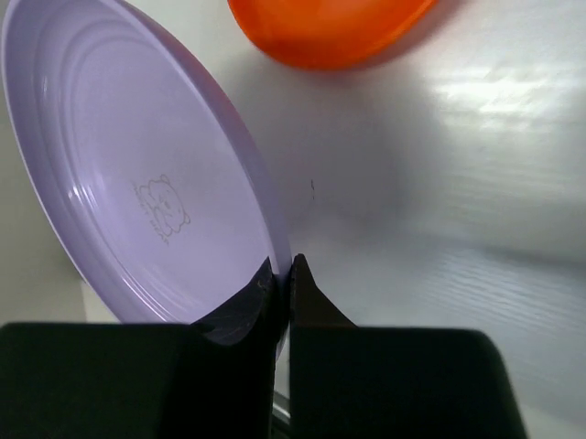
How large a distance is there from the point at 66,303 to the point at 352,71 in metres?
0.48

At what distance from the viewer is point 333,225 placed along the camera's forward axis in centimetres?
21.5

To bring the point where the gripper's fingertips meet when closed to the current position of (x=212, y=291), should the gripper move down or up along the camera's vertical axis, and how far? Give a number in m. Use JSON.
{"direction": "down", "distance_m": 0.020}

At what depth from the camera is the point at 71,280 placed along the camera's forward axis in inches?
18.39

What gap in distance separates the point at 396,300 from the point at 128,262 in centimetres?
16.6

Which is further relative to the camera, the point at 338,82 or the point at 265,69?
the point at 265,69

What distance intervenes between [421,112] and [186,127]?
108mm

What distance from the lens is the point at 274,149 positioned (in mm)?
233

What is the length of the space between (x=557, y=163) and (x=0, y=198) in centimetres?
50.1

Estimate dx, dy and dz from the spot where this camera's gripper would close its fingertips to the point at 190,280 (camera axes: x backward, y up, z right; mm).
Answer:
(-51, -16, -55)

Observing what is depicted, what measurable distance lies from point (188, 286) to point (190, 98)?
4.29 inches

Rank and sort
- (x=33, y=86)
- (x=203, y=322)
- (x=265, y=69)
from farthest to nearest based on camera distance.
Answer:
(x=265, y=69), (x=33, y=86), (x=203, y=322)

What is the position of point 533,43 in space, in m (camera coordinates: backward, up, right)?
(-0.139, 0.068, 0.091)

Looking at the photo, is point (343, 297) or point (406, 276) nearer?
point (406, 276)

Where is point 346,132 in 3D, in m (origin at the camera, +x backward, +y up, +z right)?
(-0.198, 0.047, 0.025)

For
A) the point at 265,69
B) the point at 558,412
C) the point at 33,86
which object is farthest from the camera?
the point at 265,69

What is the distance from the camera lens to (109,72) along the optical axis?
0.16 m

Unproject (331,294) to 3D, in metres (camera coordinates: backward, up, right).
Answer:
(-0.226, -0.049, 0.019)

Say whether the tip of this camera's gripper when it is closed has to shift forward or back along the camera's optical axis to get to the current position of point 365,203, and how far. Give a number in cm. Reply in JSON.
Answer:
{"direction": "forward", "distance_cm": 5.0}

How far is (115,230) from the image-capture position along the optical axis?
223mm

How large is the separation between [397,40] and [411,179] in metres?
0.07

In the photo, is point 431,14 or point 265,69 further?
point 265,69

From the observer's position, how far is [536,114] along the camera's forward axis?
0.14 meters

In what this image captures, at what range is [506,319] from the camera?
0.17 meters

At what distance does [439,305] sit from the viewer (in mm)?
184

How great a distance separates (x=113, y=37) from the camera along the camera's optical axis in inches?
5.72

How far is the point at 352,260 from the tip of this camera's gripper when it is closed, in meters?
0.07
